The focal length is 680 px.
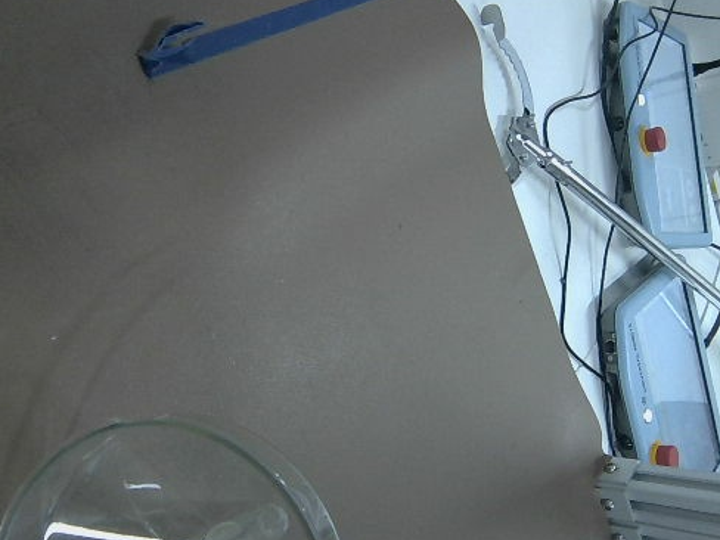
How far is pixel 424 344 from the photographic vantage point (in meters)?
0.379

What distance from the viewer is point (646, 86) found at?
2.736 ft

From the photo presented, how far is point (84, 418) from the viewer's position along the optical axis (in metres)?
0.242

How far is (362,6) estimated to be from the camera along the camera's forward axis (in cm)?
36.2

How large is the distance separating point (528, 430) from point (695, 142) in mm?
667

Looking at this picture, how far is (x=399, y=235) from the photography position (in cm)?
37.1

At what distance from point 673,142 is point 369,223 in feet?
2.210

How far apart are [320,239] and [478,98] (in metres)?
0.165

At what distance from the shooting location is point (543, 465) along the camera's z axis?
45.5 cm

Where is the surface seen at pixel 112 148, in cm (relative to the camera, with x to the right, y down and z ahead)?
(-9.4, -4.6, 25.8)

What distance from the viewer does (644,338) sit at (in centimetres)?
78.2

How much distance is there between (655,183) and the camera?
0.827 metres

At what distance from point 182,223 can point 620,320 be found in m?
0.590

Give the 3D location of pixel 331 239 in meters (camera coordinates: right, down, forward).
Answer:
(-0.014, -0.015, 0.335)

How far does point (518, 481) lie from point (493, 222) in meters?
0.164

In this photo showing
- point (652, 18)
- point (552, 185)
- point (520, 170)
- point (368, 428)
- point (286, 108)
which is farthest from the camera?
point (652, 18)

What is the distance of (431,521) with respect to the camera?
0.372 m

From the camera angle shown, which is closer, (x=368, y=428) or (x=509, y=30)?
(x=368, y=428)

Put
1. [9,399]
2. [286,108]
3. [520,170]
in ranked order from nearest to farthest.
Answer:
1. [9,399]
2. [286,108]
3. [520,170]

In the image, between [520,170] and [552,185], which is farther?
[552,185]

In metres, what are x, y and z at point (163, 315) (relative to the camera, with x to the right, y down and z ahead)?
(-0.077, 0.018, 0.267)

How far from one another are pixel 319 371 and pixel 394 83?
16.4cm
